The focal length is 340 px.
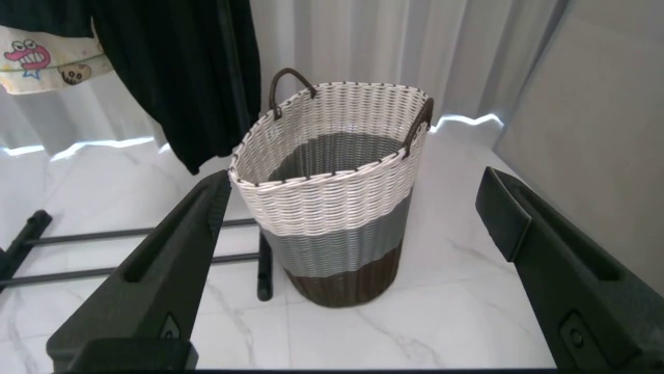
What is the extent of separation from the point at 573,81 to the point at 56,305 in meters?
1.652

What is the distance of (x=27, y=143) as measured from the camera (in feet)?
4.497

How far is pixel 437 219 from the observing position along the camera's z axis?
110.7 cm

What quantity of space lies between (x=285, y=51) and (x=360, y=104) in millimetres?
537

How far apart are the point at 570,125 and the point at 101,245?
1.538 meters

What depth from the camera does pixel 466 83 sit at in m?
1.511

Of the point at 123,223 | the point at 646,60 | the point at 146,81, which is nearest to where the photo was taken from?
the point at 146,81

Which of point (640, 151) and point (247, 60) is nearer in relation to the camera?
point (247, 60)

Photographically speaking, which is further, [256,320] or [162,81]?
[256,320]

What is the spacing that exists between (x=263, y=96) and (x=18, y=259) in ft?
3.063

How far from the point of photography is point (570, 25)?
3.568ft

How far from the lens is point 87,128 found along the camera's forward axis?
1.403 m

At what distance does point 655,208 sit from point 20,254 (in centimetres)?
176.2

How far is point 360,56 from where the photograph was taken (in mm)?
1348

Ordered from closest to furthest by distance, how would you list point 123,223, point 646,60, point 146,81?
1. point 146,81
2. point 646,60
3. point 123,223

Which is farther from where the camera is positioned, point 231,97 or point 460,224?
point 460,224

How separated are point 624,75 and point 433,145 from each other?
0.655 metres

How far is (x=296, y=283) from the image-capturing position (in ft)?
2.708

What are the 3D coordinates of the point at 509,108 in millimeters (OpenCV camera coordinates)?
(874, -371, 1600)

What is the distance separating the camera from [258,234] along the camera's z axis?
3.453ft

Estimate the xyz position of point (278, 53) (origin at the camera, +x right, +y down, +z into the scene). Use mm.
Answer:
(-187, -500, 1269)

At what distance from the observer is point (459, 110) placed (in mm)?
1604

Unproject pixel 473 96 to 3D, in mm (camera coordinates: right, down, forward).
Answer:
(680, -419, 1561)
